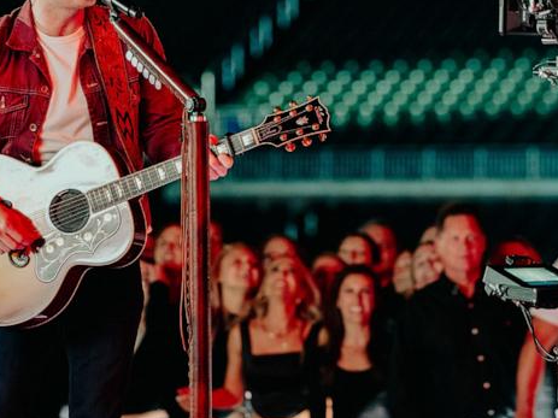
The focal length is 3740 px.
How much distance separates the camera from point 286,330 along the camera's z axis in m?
14.2

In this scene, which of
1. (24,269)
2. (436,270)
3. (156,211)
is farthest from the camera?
(156,211)

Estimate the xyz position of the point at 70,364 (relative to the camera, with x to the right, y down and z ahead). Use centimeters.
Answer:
(-48, 36, 859)

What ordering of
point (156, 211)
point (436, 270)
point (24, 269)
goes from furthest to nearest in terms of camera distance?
point (156, 211)
point (436, 270)
point (24, 269)

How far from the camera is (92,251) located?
844 centimetres

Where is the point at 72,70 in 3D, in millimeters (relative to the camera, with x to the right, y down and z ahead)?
(-477, -321, 8636)

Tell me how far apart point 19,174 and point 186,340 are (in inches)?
35.5

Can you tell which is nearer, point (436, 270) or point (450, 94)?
point (436, 270)

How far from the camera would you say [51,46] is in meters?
8.68

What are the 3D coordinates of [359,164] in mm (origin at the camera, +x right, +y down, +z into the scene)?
(882, -487, 40832)

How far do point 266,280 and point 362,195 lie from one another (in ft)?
84.2

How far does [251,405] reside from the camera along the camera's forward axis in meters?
14.2

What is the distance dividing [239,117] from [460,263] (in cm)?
2701

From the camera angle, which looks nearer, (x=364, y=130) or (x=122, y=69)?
(x=122, y=69)

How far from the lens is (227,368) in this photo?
14.4 m

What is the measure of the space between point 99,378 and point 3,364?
231mm

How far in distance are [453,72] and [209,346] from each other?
35147mm

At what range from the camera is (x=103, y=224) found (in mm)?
8432

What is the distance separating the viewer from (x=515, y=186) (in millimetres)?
39230

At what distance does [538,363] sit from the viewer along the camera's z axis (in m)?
13.3

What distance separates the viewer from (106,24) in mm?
8817

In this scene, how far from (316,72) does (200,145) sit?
36.0m
